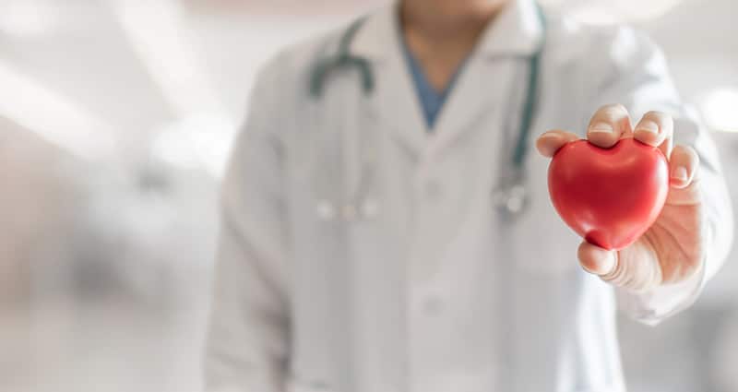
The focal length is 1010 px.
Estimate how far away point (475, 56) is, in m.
0.87
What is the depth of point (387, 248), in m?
0.89
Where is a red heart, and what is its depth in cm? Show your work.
Pixel: (609, 190)
Edges: (548, 186), (667, 193)
Size in pixels = √((667 - 548)² + (193 - 186)²) = 119 px
True size ≈ 7.3 cm
Distance from the camera = focal length × true size / size in pixels = 1010 × 7.3 / 119 = 62.0 cm
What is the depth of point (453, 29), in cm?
88.2
